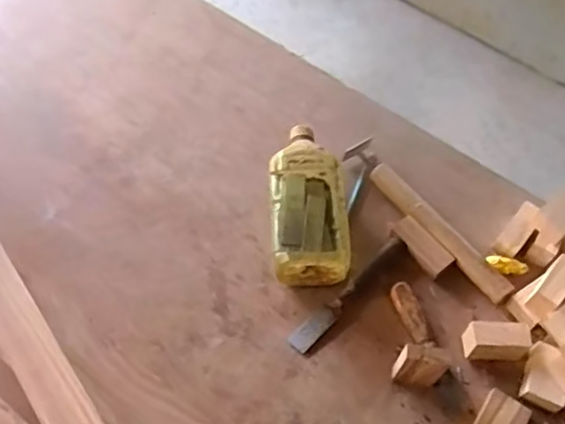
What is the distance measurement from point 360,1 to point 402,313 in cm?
155.8

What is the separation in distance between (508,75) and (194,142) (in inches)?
54.38

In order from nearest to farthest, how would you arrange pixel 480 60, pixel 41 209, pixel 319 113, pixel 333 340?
1. pixel 333 340
2. pixel 41 209
3. pixel 319 113
4. pixel 480 60

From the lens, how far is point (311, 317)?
67.8 centimetres

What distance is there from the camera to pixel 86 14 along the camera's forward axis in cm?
91.7

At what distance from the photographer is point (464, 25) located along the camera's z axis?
77.43 inches

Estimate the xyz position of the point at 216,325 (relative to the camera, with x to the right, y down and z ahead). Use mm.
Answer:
(-75, 130, 683)

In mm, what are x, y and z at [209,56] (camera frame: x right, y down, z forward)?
(-110, -235, 902)

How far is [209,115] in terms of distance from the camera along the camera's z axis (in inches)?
33.02

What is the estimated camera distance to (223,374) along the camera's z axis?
65.3cm

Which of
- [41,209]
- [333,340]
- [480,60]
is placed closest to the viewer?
[333,340]

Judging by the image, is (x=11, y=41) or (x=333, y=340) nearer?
(x=333, y=340)

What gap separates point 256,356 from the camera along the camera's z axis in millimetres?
663

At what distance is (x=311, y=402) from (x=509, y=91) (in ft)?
4.867

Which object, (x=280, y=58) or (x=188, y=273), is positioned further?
(x=280, y=58)

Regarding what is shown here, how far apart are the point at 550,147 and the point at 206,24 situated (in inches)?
47.71

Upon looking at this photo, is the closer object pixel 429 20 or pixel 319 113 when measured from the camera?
pixel 319 113

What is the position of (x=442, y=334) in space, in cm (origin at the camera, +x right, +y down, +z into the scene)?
(18.4, 14.2, 67.4)

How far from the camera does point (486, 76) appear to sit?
184.6cm

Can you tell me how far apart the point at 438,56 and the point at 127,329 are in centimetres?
152.0

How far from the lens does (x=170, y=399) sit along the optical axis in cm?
60.1

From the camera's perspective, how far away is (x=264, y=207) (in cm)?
76.5

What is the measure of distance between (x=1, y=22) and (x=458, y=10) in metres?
1.469
